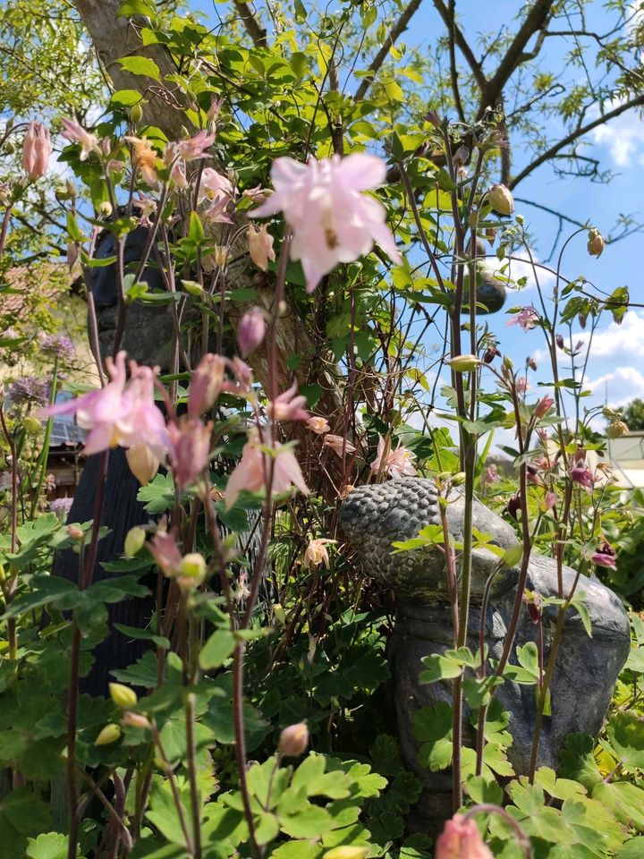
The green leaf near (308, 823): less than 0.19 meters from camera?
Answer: no
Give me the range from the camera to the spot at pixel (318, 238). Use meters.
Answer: 0.410 meters
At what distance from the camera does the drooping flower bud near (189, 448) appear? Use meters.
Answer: 0.391 meters
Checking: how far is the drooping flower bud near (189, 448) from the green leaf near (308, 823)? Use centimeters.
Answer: 22.0 centimeters
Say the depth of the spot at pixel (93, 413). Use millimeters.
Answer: 415 millimeters
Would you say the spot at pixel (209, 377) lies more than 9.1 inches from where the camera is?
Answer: yes
